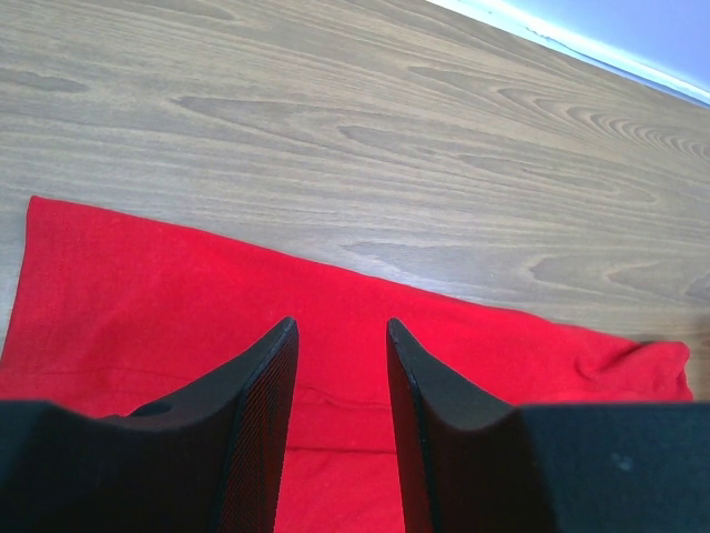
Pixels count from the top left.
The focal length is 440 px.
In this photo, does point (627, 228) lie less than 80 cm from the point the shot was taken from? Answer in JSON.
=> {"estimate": true}
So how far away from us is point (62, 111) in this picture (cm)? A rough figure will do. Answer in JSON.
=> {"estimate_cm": 27}
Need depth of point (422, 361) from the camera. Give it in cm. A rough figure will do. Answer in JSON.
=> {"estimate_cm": 10}
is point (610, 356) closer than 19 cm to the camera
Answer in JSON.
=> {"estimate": false}
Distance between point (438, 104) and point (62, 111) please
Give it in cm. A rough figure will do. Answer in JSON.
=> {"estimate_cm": 28}
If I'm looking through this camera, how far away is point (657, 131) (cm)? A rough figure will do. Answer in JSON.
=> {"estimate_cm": 51}
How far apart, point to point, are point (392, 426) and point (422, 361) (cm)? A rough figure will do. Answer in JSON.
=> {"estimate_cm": 25}
